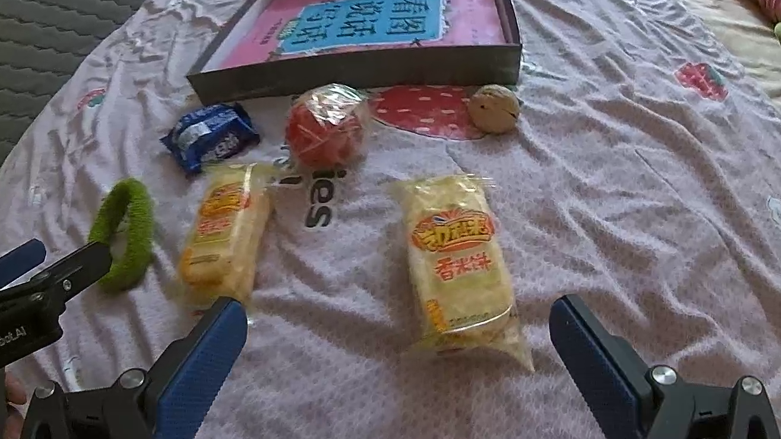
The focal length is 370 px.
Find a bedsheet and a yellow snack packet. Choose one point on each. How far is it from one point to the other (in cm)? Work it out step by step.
Bedsheet: pixel (642, 176), depth: about 19.3 cm
Yellow snack packet: pixel (461, 280), depth: about 14.2 cm
Gap in the image plane: about 13.5 cm
Depth gap = 19.3 - 14.2 = 5.1 cm
Distance = sqrt(gap in the image plane^2 + depth gap^2) = sqrt(13.5^2 + 5.1^2) = 14.4 cm
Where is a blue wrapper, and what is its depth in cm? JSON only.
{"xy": [211, 133], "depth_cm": 25.0}
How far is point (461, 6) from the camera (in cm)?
35.1
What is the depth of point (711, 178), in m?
0.18
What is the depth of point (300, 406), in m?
0.14
